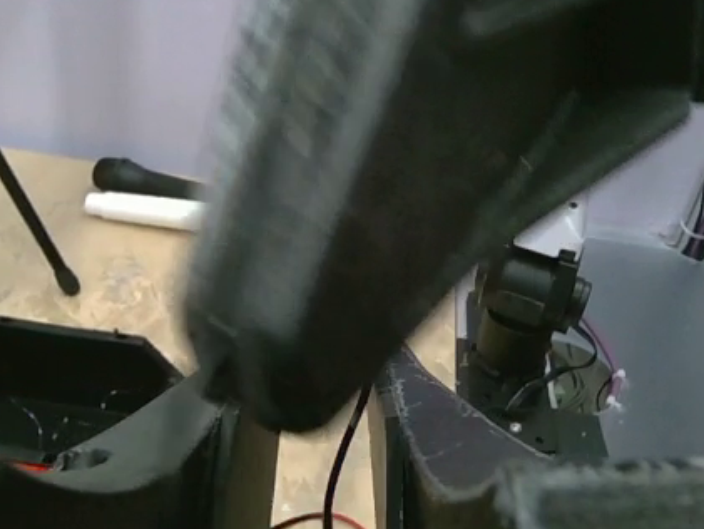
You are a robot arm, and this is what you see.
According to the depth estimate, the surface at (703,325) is 69 centimeters from the camera.
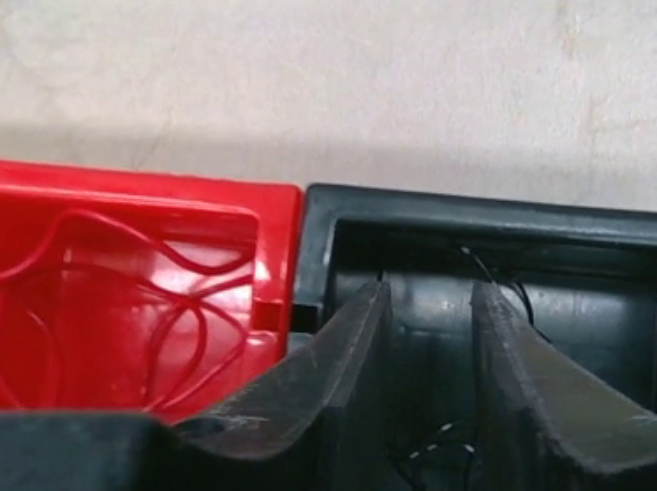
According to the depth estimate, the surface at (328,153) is 26 centimeters from the camera.
